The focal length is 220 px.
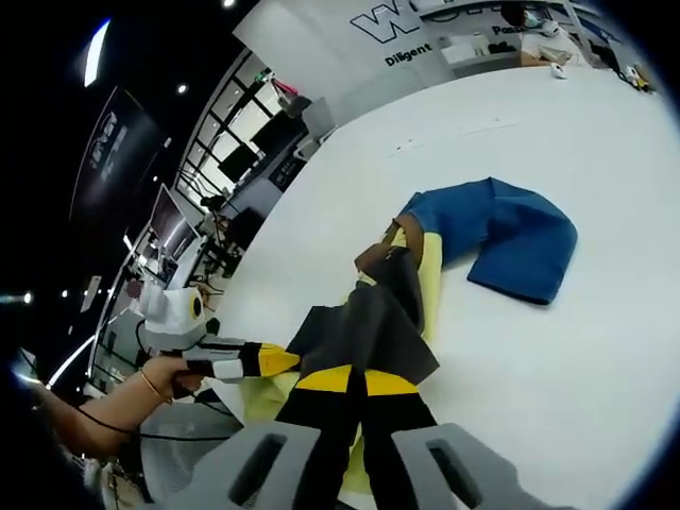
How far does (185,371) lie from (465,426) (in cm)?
29.1

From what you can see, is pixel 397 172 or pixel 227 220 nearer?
pixel 397 172

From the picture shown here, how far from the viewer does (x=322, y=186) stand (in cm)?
57.0

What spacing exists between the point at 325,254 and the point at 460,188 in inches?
9.13

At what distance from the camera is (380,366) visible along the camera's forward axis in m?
0.12

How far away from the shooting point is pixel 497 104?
0.34 meters

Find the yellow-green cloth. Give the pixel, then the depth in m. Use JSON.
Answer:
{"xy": [427, 276], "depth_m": 0.210}

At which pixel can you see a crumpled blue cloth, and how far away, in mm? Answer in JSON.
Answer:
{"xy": [510, 239], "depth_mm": 182}

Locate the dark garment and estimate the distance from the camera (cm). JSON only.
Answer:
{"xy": [367, 323], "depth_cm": 12.8}

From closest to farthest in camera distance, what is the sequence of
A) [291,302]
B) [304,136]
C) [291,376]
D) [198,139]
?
[291,376], [291,302], [304,136], [198,139]

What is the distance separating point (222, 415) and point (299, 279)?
0.948ft

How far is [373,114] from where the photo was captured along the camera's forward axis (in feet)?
2.70

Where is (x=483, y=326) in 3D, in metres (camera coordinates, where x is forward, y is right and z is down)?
(0.164, 0.112, 0.053)

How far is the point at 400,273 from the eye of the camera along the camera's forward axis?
195 millimetres

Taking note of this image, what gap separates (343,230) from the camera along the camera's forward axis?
0.38 meters

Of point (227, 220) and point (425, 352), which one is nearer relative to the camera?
point (425, 352)

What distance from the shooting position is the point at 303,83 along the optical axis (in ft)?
6.11

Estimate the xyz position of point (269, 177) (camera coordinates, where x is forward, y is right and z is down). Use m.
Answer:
(1.998, -0.835, -0.872)

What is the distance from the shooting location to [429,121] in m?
0.46

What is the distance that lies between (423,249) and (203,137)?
17.552ft
